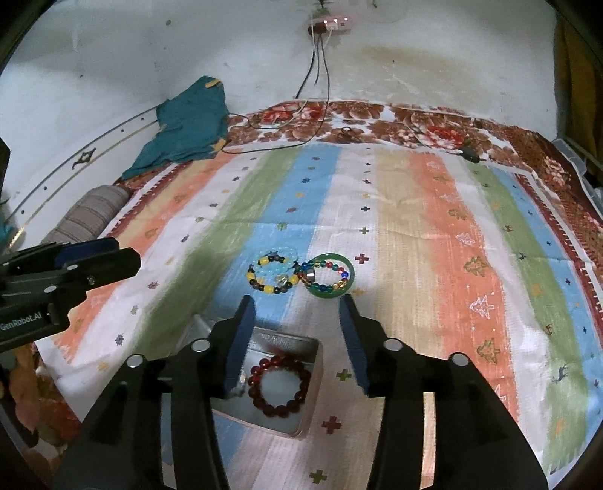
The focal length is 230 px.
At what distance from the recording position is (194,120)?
0.81m

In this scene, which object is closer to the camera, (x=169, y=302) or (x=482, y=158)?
(x=169, y=302)

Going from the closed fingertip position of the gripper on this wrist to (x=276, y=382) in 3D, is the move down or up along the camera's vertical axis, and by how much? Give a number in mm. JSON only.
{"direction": "down", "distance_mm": 110}

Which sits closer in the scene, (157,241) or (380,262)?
(380,262)

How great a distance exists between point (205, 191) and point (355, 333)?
56.3cm

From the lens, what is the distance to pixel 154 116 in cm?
93.1

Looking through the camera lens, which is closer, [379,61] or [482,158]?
[482,158]

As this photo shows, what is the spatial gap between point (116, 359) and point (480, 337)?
0.51 metres

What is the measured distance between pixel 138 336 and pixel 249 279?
19.8 cm

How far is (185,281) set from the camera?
33.8cm

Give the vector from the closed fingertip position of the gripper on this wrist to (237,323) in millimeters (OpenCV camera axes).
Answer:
(-28, -4, -38)

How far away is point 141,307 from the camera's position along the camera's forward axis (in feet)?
0.99

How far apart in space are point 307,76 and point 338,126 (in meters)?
0.31

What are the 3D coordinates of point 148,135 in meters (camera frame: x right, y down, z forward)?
(-0.802, -0.585, 0.926)

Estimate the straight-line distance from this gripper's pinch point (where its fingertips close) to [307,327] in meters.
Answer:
0.15

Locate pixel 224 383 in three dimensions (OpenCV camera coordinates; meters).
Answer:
(-0.025, 0.044, 0.063)

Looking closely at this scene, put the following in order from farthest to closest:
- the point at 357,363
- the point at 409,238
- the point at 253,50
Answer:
1. the point at 253,50
2. the point at 409,238
3. the point at 357,363

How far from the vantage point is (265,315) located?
290 millimetres

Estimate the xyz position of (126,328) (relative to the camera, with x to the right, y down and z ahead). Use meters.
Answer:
(-0.274, 0.129, 0.272)

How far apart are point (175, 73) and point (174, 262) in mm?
1185

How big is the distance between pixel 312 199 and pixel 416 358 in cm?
41.8

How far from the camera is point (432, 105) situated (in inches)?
28.28

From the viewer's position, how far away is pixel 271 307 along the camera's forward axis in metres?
0.30

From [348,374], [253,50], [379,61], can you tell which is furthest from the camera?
[253,50]

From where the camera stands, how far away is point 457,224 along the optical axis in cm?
35.5

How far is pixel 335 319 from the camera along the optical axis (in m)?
0.27

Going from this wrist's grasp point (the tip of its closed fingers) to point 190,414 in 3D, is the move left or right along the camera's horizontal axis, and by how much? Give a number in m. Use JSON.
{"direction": "left", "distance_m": 0.030}
